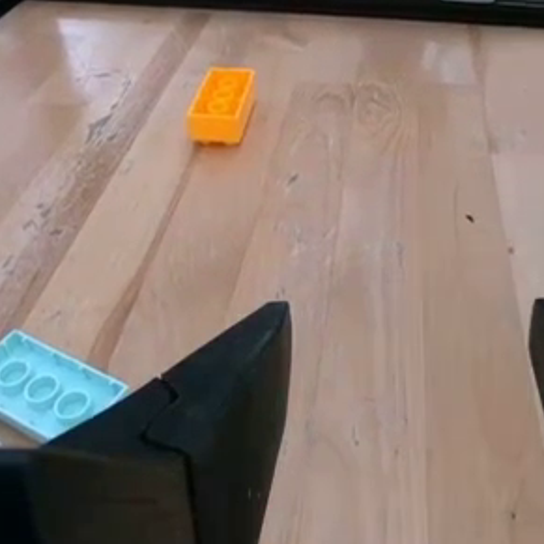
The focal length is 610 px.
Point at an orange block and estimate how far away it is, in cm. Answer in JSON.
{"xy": [221, 107], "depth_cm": 39.1}
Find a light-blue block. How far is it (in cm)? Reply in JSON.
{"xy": [42, 391], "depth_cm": 24.3}
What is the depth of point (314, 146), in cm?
39.7
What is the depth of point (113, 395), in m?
0.24
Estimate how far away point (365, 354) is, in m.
0.27
